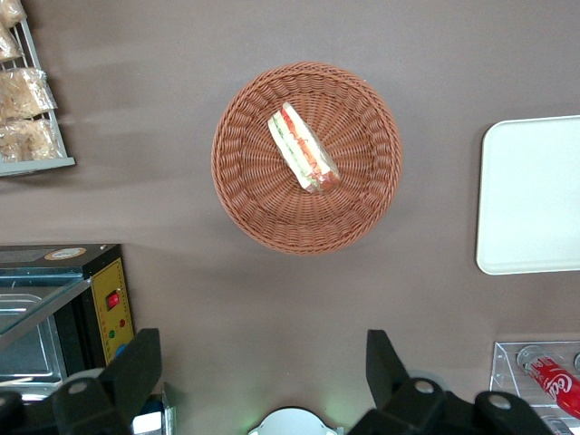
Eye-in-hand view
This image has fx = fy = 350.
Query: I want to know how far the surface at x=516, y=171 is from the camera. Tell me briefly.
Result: Its depth is about 584 mm.
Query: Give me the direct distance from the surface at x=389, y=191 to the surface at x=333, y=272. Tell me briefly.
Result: Approximately 185 mm.
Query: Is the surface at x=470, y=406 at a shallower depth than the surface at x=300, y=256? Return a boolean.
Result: True
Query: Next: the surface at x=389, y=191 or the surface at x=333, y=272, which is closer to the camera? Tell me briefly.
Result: The surface at x=389, y=191 is closer to the camera.
